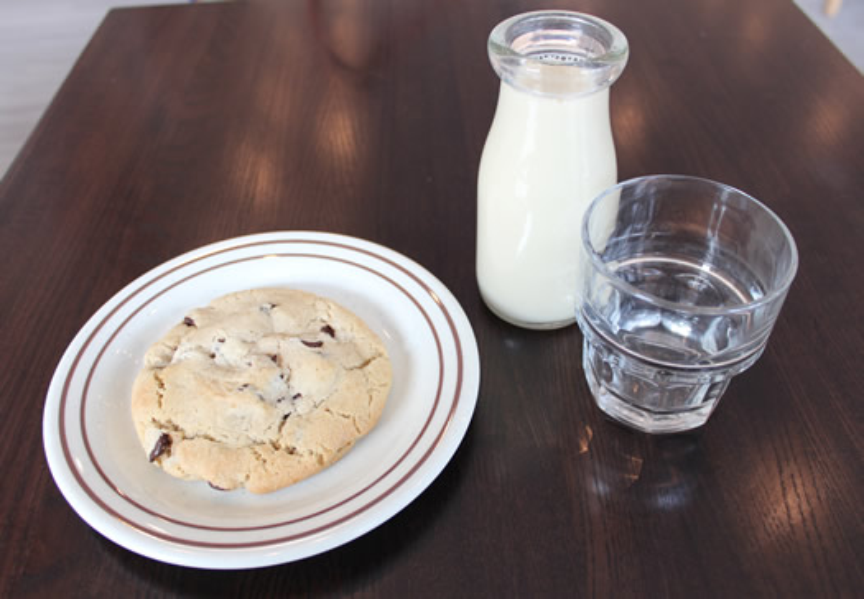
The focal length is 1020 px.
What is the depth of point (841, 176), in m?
0.50
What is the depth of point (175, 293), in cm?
43.3
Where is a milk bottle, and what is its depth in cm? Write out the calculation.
Position in the image: (543, 160)
Edges: (520, 325), (566, 12)
Size in pixels = sqrt((566 - 520)**2 + (325 - 12)**2) = 316 px
Physical size ~ 12.0 cm
Distance from the camera = focal length * physical size / size in pixels = 1020 * 12.0 / 316 = 38.7 cm
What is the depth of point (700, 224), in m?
0.41
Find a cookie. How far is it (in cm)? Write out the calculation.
Position in the image: (260, 390)
Edges: (135, 423), (385, 357)
Size in pixels = sqrt((385 - 135)**2 + (423 - 357)**2) = 259 px
Physical size ~ 9.7 cm
Distance from the camera = focal length * physical size / size in pixels = 1020 * 9.7 / 259 = 38.2 cm
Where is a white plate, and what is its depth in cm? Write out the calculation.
Position in the image: (310, 502)
Edges: (50, 466), (474, 341)
Size in pixels = sqrt((474 - 50)**2 + (466 - 341)**2) = 442 px
Physical size ~ 16.4 cm
Distance from the camera = focal length * physical size / size in pixels = 1020 * 16.4 / 442 = 37.8 cm
